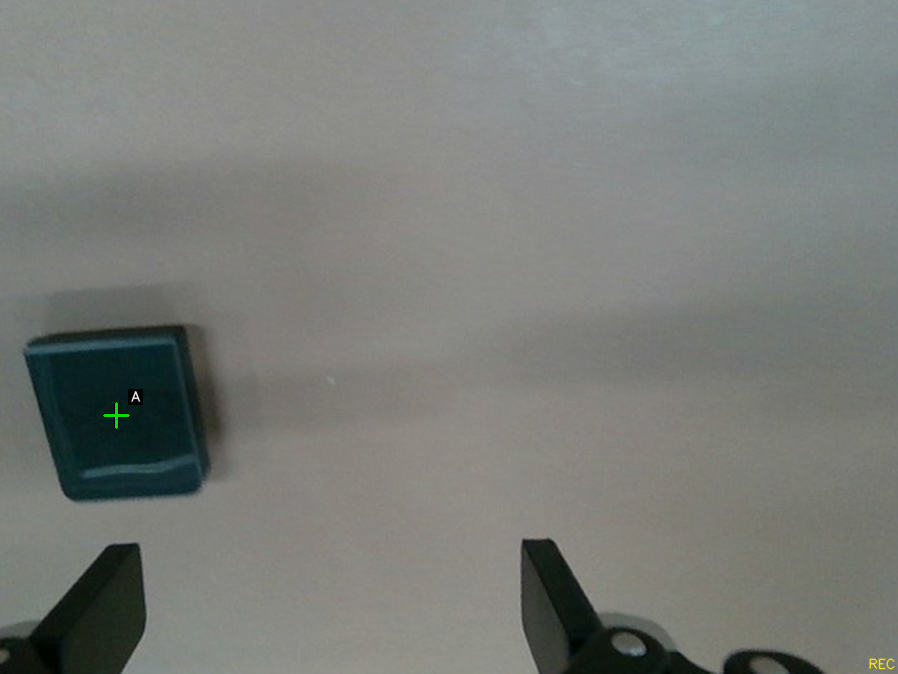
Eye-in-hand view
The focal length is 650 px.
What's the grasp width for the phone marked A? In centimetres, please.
7.2 cm

